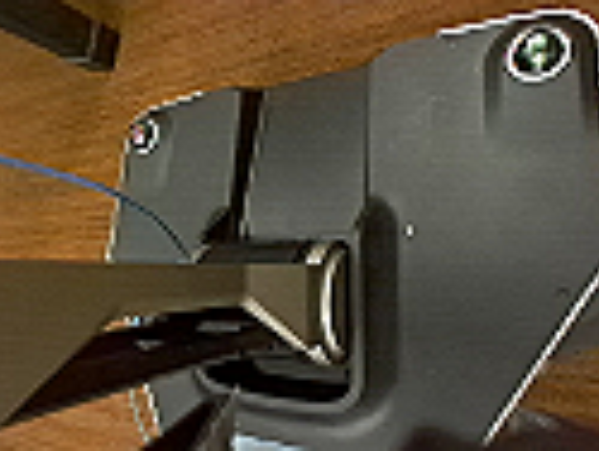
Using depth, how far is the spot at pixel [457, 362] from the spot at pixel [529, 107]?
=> About 258 mm.
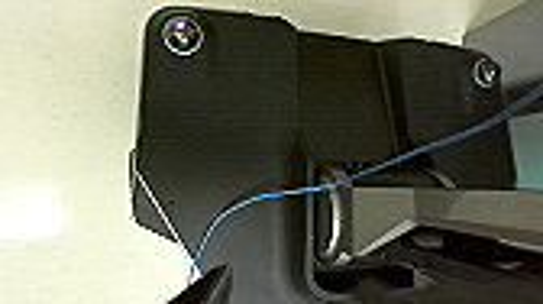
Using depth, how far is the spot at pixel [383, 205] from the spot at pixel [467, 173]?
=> About 308 mm.
